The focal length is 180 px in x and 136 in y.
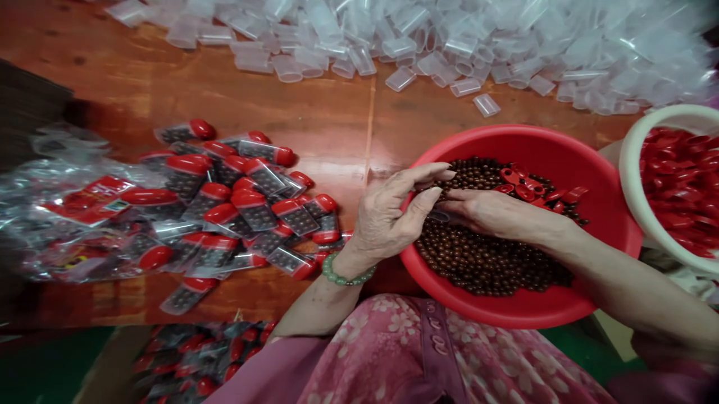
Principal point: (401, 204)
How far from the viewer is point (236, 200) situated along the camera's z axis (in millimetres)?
236

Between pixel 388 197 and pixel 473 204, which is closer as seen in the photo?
pixel 388 197

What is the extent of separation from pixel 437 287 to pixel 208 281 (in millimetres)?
330

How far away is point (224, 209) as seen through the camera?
0.778 feet

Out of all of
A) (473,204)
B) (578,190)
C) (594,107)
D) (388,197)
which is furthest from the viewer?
(594,107)

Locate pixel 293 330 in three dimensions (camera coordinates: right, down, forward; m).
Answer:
(-0.125, 0.194, 0.210)

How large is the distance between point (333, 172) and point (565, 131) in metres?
0.49

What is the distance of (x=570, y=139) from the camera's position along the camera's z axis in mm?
243

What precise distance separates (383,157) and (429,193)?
0.671 ft

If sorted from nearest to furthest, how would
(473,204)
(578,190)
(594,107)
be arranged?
1. (473,204)
2. (578,190)
3. (594,107)

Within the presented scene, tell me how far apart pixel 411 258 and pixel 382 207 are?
99 mm

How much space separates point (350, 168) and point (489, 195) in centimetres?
22.9

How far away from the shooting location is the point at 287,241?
0.28 meters

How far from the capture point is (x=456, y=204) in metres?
0.23

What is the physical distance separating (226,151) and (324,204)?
174mm

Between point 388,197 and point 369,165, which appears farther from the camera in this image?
point 369,165

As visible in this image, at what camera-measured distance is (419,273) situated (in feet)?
0.65

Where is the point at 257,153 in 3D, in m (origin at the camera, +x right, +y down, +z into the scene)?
(-0.228, -0.105, 0.287)

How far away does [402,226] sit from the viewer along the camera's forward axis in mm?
146

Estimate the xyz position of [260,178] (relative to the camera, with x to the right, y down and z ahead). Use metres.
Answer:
(-0.200, -0.048, 0.258)

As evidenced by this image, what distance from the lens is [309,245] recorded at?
296 millimetres

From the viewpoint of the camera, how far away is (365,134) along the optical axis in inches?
12.92
